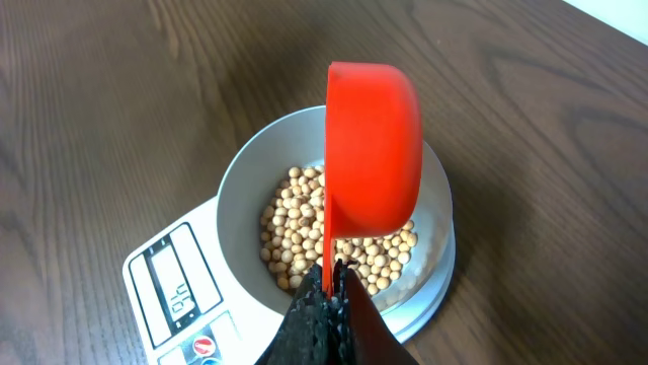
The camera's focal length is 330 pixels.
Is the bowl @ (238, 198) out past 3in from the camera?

Yes.

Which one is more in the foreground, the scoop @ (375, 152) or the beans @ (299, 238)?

scoop

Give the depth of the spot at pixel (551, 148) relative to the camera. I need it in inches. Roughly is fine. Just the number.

10

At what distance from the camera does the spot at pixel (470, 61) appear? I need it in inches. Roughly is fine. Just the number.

12

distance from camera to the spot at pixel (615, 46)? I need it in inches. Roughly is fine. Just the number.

12

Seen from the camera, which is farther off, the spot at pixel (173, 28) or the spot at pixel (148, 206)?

spot at pixel (173, 28)

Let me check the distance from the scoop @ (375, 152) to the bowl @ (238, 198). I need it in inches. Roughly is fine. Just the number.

4

